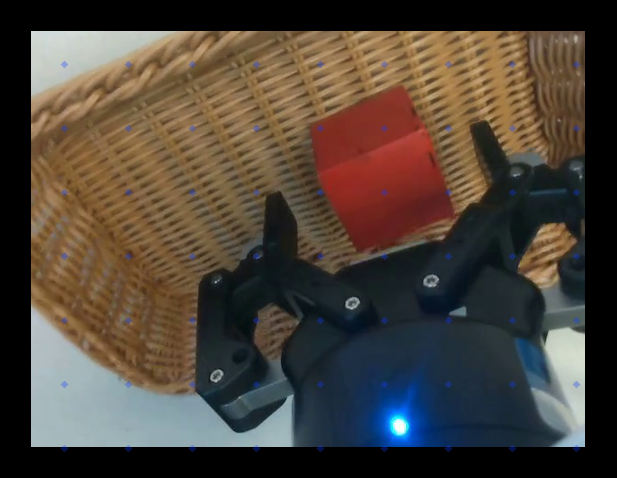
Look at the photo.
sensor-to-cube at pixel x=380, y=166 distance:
9.0 inches
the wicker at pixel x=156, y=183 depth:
11.5 inches
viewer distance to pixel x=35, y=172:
10.9 inches
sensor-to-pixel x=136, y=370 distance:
12.4 inches
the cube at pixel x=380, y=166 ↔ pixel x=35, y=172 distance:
6.8 inches
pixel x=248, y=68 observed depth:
10.2 inches
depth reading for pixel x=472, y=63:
10.5 inches
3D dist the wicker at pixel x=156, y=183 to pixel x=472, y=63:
6.7 inches
